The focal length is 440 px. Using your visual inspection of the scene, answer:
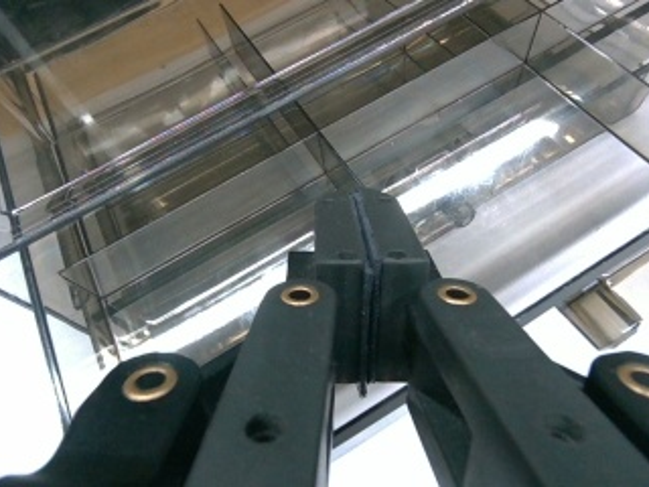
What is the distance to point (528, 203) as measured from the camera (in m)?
0.195

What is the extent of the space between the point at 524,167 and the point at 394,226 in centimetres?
13.5

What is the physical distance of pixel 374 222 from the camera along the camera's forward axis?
0.098 m

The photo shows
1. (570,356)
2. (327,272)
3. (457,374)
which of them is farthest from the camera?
(570,356)

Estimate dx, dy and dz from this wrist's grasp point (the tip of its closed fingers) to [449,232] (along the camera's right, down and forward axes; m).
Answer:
(0.045, -0.007, 0.082)

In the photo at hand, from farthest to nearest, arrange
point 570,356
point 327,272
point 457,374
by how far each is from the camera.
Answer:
point 570,356 > point 327,272 > point 457,374

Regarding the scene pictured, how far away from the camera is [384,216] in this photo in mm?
101

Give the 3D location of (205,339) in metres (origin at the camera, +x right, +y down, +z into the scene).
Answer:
(-0.050, 0.041, 0.185)

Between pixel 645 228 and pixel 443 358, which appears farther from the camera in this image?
pixel 645 228

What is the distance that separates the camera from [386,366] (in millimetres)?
88

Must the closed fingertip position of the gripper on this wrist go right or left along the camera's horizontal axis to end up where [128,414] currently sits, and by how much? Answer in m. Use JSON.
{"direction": "left", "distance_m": 0.034}

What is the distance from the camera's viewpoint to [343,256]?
3.37 inches

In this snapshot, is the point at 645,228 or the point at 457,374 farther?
the point at 645,228

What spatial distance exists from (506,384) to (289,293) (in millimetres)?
38

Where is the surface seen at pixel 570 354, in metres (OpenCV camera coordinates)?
(0.090, 0.041, 0.161)

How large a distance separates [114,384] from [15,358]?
17.7cm

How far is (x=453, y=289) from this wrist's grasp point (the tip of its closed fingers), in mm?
35

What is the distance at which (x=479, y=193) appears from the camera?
20.0 centimetres

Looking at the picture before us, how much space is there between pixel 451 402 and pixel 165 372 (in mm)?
45

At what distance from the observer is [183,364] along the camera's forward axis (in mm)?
65

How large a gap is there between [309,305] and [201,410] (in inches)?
0.91

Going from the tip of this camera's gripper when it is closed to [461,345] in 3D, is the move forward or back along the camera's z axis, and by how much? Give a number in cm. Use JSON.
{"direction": "back", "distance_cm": 4.8}

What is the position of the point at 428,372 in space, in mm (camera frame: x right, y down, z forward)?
(18, 22, 75)

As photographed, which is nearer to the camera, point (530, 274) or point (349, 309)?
point (349, 309)

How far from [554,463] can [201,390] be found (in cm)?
4.5

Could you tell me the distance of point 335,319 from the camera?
0.071 meters

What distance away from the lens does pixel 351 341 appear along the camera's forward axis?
8.7 cm
